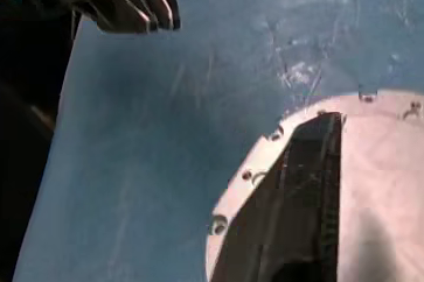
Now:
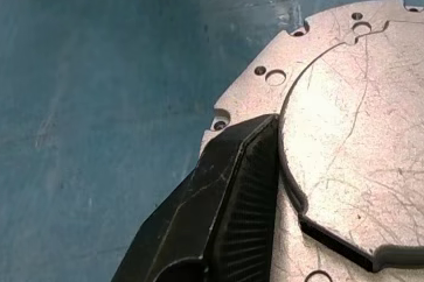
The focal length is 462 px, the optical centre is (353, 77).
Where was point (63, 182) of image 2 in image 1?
out of view
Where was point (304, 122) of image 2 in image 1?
hidden
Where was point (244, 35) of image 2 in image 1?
hidden
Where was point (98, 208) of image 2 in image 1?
out of view
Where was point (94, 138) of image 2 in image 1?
[154, 259]
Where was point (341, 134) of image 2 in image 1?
hidden
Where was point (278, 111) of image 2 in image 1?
hidden
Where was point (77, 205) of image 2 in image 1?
out of view
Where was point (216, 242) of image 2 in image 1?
on the gripper
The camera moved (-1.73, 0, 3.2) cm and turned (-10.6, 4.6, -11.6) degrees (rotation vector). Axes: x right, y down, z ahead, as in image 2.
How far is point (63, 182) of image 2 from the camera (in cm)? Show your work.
Same point in image 1: out of view, so can't triangulate
Depth by eye ≈ 14.2 cm
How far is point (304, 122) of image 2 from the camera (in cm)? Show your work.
Same point in image 1: hidden, so can't triangulate
Depth by eye ≈ 9.8 cm
